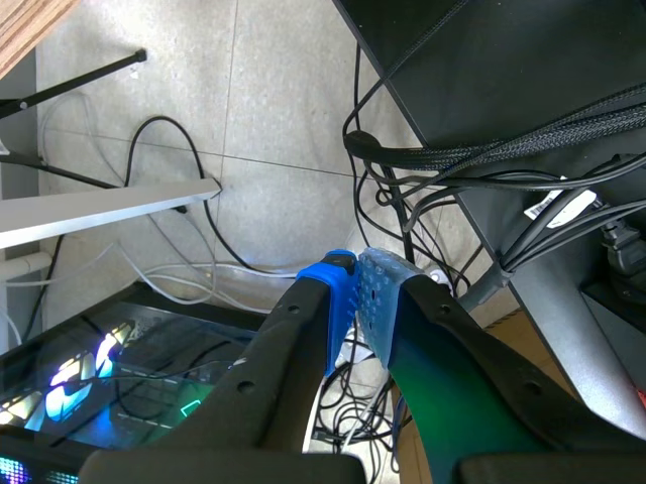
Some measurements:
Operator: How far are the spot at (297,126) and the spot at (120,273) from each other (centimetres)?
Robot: about 59.3 centimetres
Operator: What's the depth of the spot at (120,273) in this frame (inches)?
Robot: about 39.9 inches
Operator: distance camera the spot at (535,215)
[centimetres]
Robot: about 27.9 centimetres
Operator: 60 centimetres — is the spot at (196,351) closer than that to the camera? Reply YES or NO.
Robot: NO
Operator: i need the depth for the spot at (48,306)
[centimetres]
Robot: about 106.9 centimetres
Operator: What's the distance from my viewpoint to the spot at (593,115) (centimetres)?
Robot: about 23.1 centimetres
